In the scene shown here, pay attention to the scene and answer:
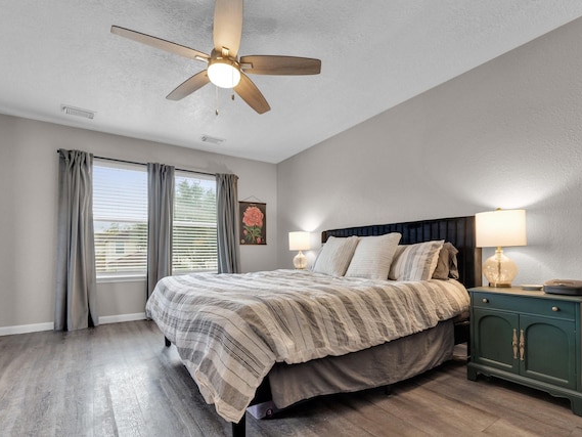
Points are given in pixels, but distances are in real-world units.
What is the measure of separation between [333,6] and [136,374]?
3186 mm

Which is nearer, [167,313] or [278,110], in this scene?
[167,313]

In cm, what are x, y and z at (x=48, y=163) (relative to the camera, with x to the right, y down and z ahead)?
(-321, -73, 421)

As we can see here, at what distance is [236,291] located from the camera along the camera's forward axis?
2.26 m

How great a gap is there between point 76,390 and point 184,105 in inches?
116

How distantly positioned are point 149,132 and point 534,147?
4572 mm

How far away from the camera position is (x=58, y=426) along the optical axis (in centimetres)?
182

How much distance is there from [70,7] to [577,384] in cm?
413

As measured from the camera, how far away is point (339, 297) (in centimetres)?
208

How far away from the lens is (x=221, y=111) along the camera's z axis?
3.84 metres

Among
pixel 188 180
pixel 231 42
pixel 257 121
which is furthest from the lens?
pixel 188 180

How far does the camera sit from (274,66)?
2263 millimetres

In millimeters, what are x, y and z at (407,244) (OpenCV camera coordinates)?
(1293, 283, 3420)

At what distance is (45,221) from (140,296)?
1.57 m

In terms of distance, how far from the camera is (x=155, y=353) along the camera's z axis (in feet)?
10.1

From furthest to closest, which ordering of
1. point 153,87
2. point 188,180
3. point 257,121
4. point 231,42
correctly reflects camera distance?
point 188,180 > point 257,121 > point 153,87 > point 231,42

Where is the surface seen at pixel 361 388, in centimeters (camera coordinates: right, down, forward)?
(46, 111, 203)

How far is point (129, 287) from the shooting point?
4.62 m

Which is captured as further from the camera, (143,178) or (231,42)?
(143,178)

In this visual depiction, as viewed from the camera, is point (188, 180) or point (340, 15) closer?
point (340, 15)

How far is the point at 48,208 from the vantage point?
4191mm

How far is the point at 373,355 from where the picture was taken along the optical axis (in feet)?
6.98

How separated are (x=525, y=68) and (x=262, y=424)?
335cm
